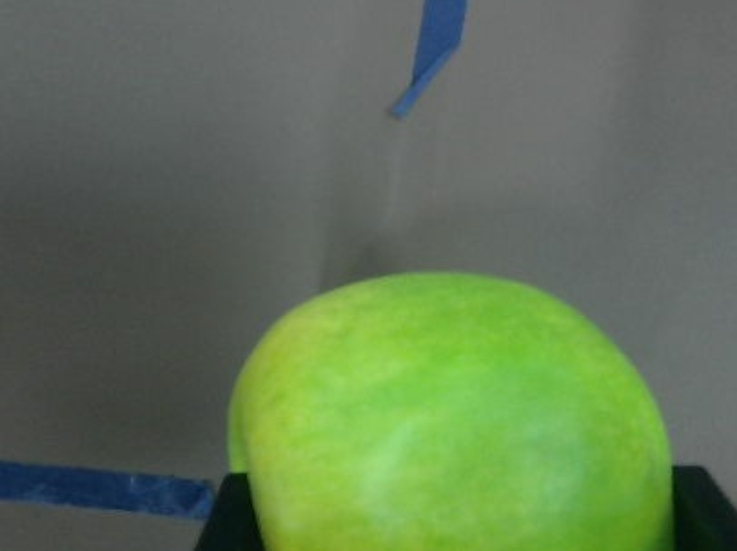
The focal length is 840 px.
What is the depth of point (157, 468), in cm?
21.1
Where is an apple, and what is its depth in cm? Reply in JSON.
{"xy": [451, 461], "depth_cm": 14.0}
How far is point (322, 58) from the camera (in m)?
0.20
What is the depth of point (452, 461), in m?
0.14
